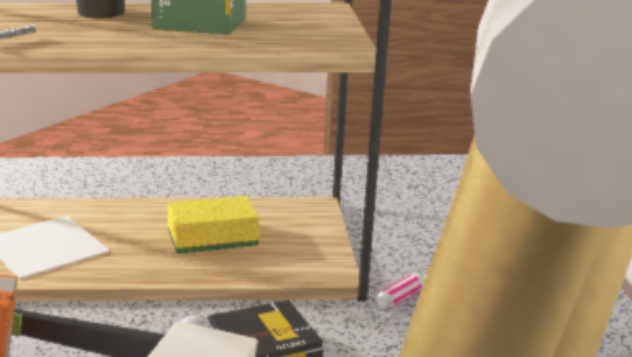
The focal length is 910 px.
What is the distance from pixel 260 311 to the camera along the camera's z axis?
83.1 centimetres

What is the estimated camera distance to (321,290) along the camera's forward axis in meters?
0.909

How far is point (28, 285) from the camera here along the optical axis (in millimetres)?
882

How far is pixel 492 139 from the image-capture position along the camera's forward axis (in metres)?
0.373

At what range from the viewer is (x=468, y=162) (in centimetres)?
43.6

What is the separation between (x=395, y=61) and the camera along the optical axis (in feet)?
6.807

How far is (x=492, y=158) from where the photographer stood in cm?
37.7

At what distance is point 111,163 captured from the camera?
121.1 centimetres

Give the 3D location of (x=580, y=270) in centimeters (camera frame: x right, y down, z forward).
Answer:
(11.5, 4.1, 41.2)

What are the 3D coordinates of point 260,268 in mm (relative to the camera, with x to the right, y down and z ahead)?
(-58, 94, 938)

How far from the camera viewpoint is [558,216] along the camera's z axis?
38.1cm
